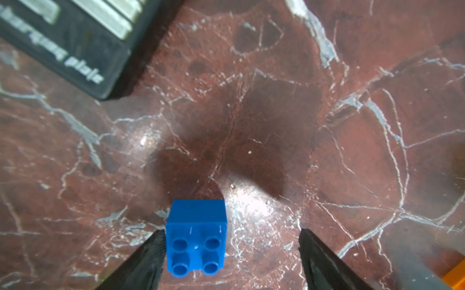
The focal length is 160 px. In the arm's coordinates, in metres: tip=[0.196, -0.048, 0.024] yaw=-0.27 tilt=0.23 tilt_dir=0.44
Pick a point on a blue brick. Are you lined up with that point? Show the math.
Blue brick: pixel (197, 221)
Going straight down, the gripper lands at: (228, 218)
Offset right in the picture ≈ -0.018 m
Offset up in the picture ≈ 0.016 m
Picture right, in the arm's axes = (cos(yaw), sin(yaw)) = (cos(-0.27), sin(-0.27)) = (0.964, -0.267)
Picture up, in the arm's axes = (-sin(yaw), cos(yaw)) = (0.267, 0.964)
Move = offset right * picture right + offset up * picture up = -0.018 * (0.964, -0.267) + 0.016 * (0.267, 0.964) = (-0.013, 0.020) m
New position = tip + move = (0.196, -0.048) + (-0.013, 0.020) = (0.183, -0.028) m
Length of the move = sqrt((-0.013)^2 + 0.020^2) = 0.024 m
Lined up (within 0.02 m)? 0.024 >= 0.02, so no
